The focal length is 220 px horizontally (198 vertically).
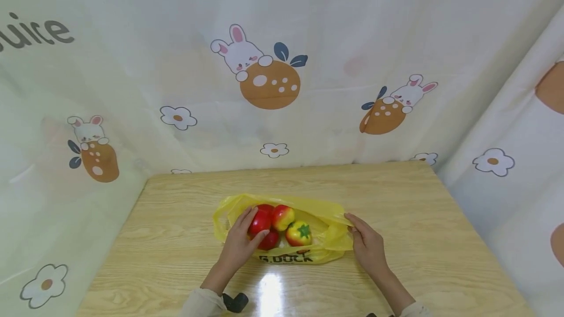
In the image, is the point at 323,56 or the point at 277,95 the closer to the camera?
the point at 323,56

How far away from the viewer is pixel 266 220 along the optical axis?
0.549m

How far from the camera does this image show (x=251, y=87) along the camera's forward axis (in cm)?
48.5

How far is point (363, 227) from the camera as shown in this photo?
47.2 cm

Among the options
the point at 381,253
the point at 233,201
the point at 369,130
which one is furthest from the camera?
the point at 369,130

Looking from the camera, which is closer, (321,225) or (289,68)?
(289,68)

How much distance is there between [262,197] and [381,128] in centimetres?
42.5

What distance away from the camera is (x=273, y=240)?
0.569 meters

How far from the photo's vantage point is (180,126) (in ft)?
1.910

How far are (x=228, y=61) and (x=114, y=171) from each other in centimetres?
50.5

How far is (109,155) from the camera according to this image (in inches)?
25.00

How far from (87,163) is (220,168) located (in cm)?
37.7

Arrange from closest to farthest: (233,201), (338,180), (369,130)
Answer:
(233,201), (369,130), (338,180)

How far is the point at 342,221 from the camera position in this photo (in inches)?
20.68

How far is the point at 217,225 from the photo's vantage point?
574 millimetres

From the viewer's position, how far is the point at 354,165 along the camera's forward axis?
794 millimetres

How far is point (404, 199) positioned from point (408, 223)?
9.4cm

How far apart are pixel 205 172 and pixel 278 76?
51.6 cm

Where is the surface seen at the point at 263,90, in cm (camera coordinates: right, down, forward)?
(-2.2, -17.3, 49.5)

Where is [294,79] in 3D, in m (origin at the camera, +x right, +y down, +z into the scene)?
(0.048, -0.193, 0.472)

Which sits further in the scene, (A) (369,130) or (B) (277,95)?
(A) (369,130)

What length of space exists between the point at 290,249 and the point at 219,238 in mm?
188

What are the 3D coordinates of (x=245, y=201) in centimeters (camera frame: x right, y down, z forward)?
(-7.5, 13.2, 60.5)
